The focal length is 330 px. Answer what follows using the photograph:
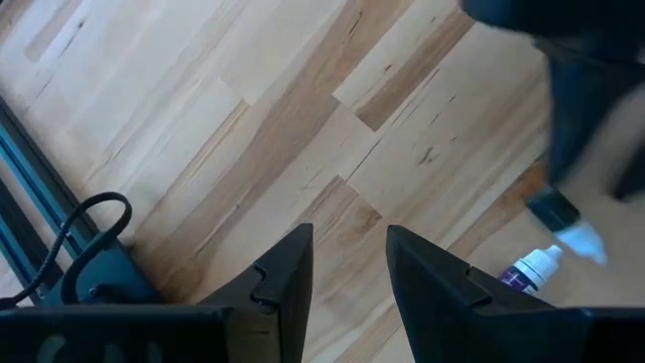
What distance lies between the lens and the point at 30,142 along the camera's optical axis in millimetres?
301

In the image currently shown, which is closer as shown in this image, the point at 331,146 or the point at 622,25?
the point at 622,25

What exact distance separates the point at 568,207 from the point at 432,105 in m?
0.102

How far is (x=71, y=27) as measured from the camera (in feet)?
1.005

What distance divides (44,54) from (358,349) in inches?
15.21

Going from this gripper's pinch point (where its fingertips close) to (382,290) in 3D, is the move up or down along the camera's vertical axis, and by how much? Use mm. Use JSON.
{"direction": "down", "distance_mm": 52}

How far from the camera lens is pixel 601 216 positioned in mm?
191

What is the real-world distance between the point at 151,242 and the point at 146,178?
53 mm

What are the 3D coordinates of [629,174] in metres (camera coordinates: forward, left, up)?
(0.179, -0.169, 0.006)

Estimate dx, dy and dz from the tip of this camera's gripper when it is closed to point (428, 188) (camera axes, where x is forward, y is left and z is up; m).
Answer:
(0.107, -0.059, 0.017)

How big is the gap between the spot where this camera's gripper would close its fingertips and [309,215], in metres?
0.127

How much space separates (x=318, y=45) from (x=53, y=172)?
26.3 centimetres

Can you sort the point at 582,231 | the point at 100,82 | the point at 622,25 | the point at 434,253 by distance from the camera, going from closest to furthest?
the point at 434,253 → the point at 622,25 → the point at 582,231 → the point at 100,82

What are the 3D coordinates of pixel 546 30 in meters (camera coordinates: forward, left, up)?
(0.115, -0.079, 0.055)

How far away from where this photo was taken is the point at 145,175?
27.2 centimetres

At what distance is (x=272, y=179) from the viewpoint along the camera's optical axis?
24.4 cm

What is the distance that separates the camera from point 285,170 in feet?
0.795

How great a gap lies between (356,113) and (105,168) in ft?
0.731

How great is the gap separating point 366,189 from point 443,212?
0.053m

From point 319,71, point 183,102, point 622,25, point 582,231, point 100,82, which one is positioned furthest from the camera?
point 100,82

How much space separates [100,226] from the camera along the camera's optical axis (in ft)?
0.913

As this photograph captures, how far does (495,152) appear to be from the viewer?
0.208 meters

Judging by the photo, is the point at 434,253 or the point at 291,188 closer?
the point at 434,253

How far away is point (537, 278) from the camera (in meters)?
0.182

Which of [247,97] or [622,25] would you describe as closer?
[622,25]

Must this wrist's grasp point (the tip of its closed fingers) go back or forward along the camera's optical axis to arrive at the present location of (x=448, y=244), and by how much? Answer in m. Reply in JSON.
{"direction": "forward", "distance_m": 0.101}

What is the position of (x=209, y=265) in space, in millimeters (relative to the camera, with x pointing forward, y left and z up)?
(251, 89, -62)
